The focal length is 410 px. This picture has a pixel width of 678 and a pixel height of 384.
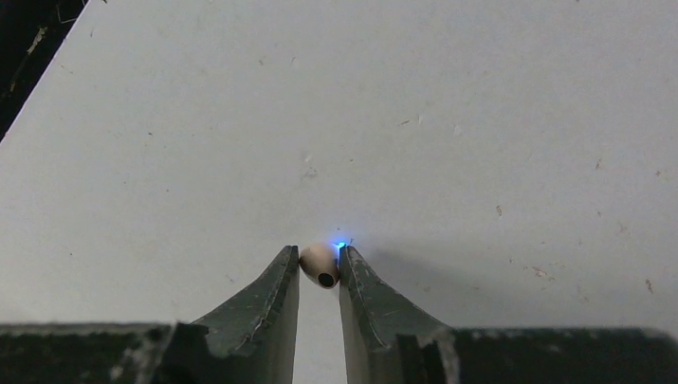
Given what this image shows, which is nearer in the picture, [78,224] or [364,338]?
[364,338]

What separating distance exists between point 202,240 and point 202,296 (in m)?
0.025

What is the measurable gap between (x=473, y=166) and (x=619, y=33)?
0.196 feet

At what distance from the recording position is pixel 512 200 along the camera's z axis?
14.9cm

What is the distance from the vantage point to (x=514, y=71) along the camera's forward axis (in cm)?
13.9

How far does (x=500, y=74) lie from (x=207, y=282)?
134mm

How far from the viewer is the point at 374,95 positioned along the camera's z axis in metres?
0.143

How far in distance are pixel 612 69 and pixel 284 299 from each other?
127 millimetres

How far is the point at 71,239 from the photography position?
164 millimetres

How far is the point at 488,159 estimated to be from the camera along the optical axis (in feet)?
0.479

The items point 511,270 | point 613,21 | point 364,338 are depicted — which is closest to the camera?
point 364,338

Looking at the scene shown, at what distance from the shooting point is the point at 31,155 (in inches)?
6.16

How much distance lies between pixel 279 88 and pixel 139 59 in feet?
0.171

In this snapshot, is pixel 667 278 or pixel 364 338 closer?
pixel 364 338

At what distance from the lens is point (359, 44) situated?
14.0 cm

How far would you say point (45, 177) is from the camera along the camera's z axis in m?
0.158

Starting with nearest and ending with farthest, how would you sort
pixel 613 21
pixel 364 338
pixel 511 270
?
pixel 364 338 → pixel 613 21 → pixel 511 270

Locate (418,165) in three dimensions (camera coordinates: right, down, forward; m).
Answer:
(0.028, -0.009, 0.148)

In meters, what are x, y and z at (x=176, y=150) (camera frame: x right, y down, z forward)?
(-0.062, -0.016, 0.152)

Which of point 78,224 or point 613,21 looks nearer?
point 613,21

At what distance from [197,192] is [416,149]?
84mm

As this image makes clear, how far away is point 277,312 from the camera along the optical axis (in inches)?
3.36

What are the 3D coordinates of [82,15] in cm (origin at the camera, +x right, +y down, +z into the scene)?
(-9.2, -6.3, 14.3)
